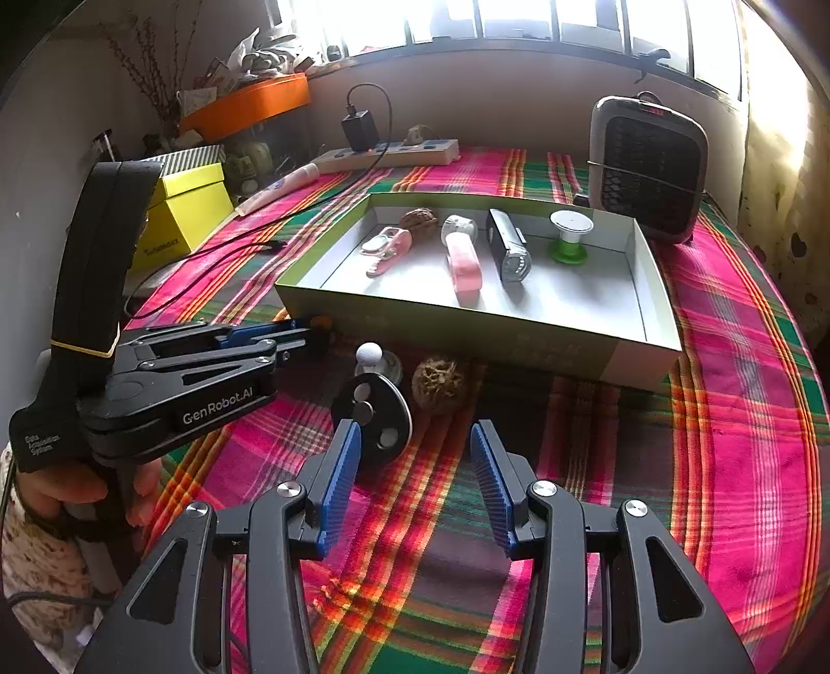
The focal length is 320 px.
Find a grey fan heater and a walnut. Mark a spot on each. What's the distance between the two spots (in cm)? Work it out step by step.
Grey fan heater: pixel (648, 166), depth ≈ 18.6 cm
Walnut: pixel (439, 383), depth ≈ 14.3 cm
Offset across the image ≈ 25.8 cm
Depth offset = 18.6 - 14.3 = 4.3 cm
Distance = √(offset across the image² + depth offset²) = √(25.8² + 4.3²) = 26.2 cm
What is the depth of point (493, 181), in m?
0.354
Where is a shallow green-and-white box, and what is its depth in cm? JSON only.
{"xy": [653, 332], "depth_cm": 15.2}
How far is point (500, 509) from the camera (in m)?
0.076
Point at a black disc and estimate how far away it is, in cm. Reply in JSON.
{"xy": [374, 415], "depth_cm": 14.1}
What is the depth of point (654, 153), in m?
0.174
